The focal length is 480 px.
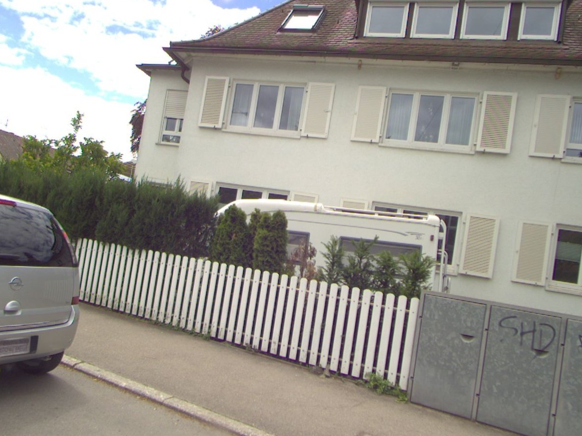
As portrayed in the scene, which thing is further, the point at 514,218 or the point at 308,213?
the point at 514,218

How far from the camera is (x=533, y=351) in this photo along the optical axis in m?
4.87

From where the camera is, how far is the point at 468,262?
38.4 ft

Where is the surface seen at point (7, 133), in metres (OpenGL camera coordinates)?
(-35.98, 10.33, -58.93)

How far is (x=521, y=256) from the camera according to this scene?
11.5 metres

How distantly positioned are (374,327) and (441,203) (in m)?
7.14

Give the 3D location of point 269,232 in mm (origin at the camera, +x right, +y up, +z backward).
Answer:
(-313, -195, -6658)

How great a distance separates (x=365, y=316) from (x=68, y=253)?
132 inches

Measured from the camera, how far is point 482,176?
11985mm

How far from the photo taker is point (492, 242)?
11.6 meters

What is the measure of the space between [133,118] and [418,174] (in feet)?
89.7

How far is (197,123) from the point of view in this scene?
13868 millimetres

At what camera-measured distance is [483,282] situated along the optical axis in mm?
11668

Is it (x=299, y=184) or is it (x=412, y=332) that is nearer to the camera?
(x=412, y=332)

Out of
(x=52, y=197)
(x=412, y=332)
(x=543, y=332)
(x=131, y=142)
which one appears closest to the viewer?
(x=543, y=332)

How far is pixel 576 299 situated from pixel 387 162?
206 inches

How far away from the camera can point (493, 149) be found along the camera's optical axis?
11851 millimetres

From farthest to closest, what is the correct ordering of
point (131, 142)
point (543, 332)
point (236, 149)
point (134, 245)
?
1. point (131, 142)
2. point (236, 149)
3. point (134, 245)
4. point (543, 332)

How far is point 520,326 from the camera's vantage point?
4945 millimetres

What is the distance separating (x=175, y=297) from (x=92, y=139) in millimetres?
5828

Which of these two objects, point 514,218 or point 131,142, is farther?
point 131,142

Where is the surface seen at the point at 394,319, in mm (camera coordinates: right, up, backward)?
(1182, -1131, -5574)

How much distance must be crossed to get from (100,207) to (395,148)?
756 centimetres
